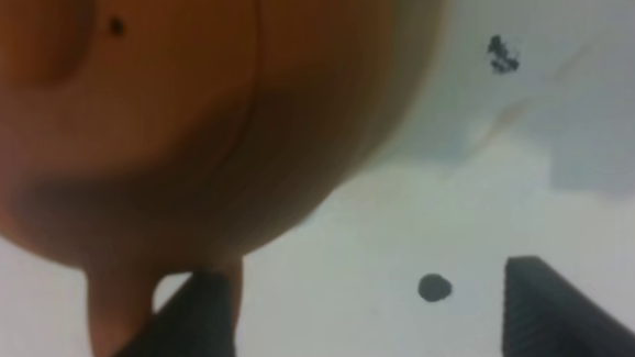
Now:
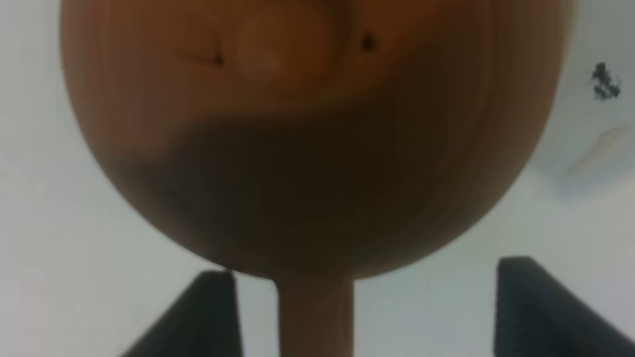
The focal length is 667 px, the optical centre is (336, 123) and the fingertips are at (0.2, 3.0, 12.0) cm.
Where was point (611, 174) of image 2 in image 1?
[517, 151]
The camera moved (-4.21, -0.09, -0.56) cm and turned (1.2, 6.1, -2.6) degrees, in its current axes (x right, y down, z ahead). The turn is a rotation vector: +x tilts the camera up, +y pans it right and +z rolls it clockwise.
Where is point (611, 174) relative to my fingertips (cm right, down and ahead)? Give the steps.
In image 1: (517, 151)
Lens distortion: small
With the camera's turn undone = (517, 151) rotated by (-1.2, -6.1, 2.6) degrees = (441, 171)
Parallax in x = 441 − 611 = -170 px
Pixels from centre = 441 − 336 = 105 px
Depth = (focal length × move right − pixels from centre × move ahead) ÷ parallax = (667 × (-4.21) − 105 × (-0.56)) ÷ (-170) = (-2808.07 − (-58.8)) ÷ (-170) = -2749.27 ÷ (-170) = 16.2 cm
Right of the camera = (x − centre x) × depth ÷ focal length = (611 − 336) × 16.2 ÷ 667 = 6.7 cm
Down from the camera = (y − centre y) × depth ÷ focal length = (174 − 123) × 16.2 ÷ 667 = 1.2 cm
Offset = (right, down, depth) − fingertips = (6.7, 1.2, 16.2) − (0.2, 3.0, 12.0) = (6.5, -1.8, 4.2) cm
Would the fingertips close on that exact spot? no
